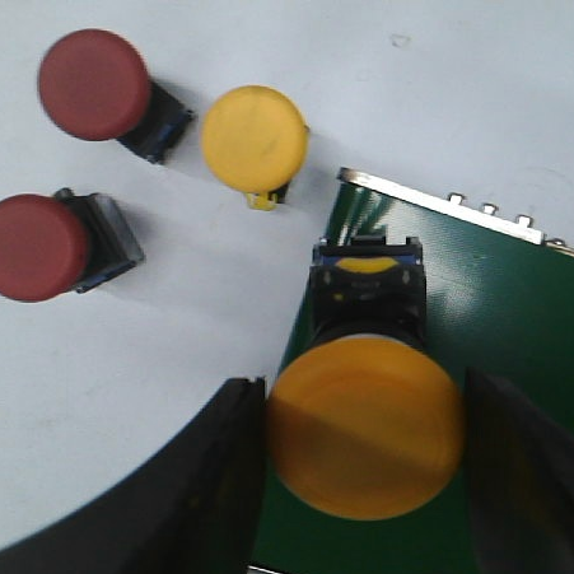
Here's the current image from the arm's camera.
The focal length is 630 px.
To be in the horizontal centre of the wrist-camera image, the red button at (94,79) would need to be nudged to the right.
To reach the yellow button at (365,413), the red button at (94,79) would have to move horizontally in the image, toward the right.
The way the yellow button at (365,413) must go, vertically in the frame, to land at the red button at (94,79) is up.
